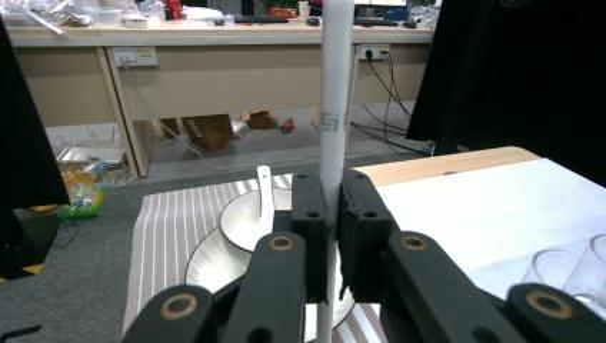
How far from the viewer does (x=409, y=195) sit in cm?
49.9

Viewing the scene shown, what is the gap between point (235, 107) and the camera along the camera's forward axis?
1656 millimetres

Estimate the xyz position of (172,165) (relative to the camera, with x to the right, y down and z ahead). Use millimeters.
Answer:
(-756, -41, 1800)

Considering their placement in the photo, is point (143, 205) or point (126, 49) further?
point (126, 49)

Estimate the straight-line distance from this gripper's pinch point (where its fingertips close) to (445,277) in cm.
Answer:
5.9

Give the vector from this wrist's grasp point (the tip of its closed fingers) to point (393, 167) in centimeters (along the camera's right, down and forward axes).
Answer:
(17.1, -1.6, 49.7)

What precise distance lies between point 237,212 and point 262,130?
1947 mm

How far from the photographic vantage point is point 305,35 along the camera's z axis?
5.014 ft

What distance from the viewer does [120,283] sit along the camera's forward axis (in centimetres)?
109.2

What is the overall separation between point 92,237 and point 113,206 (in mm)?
215

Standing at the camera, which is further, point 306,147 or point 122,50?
point 306,147

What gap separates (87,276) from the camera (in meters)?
1.108

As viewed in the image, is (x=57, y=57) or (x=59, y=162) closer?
(x=57, y=57)

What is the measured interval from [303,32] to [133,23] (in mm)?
774

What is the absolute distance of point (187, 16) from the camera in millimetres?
1630

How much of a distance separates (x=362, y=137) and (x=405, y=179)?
1.690 meters

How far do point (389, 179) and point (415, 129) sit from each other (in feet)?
4.399

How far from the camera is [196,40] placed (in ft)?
4.547

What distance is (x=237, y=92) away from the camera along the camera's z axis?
1610mm

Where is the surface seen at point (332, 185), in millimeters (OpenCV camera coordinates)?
(9, 4, 94)

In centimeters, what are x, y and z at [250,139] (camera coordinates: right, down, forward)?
(-35.4, -22.6, 214.4)

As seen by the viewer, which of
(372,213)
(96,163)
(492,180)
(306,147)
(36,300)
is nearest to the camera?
(372,213)

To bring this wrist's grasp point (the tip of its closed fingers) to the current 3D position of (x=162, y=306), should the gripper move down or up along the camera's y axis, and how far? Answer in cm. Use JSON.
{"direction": "down", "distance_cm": 1.6}

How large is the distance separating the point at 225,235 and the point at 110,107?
1.460 m

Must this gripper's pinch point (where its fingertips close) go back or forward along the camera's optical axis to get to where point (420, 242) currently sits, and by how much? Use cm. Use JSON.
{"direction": "back", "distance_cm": 4.3}

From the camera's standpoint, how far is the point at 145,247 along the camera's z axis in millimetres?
384

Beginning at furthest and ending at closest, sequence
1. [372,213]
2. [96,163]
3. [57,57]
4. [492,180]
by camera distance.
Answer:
[96,163]
[57,57]
[492,180]
[372,213]
